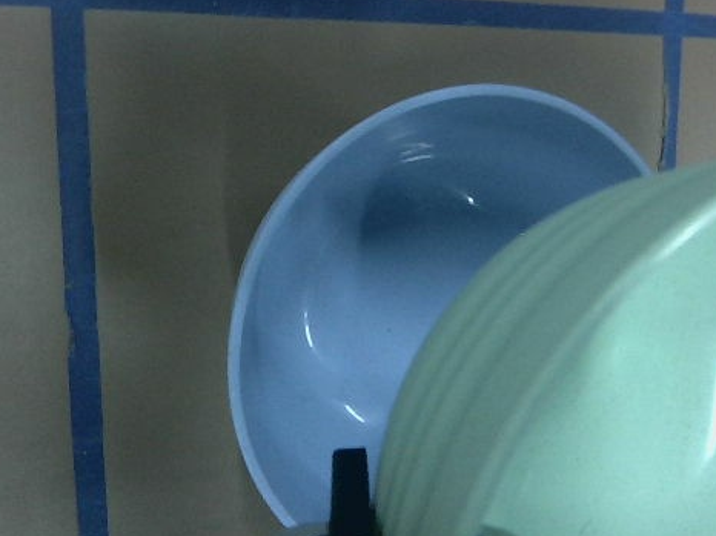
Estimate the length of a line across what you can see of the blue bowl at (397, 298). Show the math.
Physical size ≈ 12.8 cm
Edges: (238, 440), (543, 92)
Size in pixels = √((543 - 238)² + (440 - 92)²) = 463 px
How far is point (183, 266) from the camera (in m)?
0.25
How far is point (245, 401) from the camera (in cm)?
19.1
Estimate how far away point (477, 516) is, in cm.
10.2
